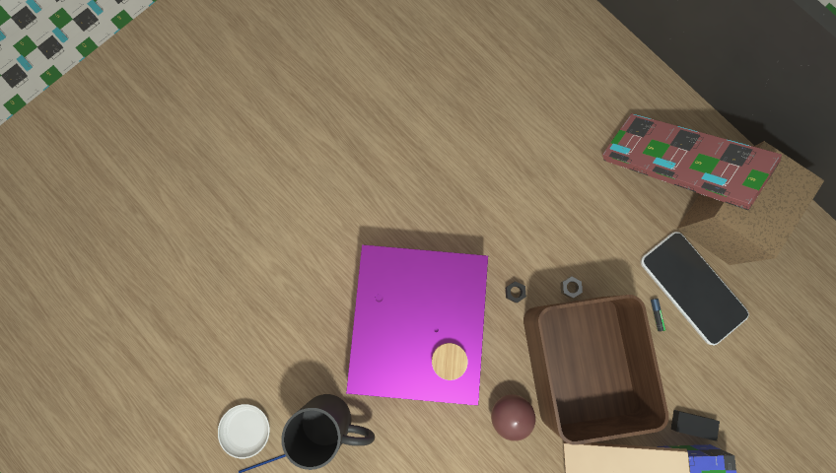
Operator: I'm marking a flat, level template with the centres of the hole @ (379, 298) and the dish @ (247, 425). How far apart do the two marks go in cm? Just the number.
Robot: 24.8
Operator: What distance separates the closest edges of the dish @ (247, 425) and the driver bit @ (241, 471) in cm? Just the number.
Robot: 1.6
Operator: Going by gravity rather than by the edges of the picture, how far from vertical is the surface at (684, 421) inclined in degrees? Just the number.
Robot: 90
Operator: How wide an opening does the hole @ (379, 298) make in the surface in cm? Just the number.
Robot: 1.0
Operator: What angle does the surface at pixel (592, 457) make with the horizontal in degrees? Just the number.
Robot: 22
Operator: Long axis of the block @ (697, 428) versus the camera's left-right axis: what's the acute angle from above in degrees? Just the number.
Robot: 13
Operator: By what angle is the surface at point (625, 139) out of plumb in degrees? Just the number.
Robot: 57
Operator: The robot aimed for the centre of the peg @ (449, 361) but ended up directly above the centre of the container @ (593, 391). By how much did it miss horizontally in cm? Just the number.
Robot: 18.2
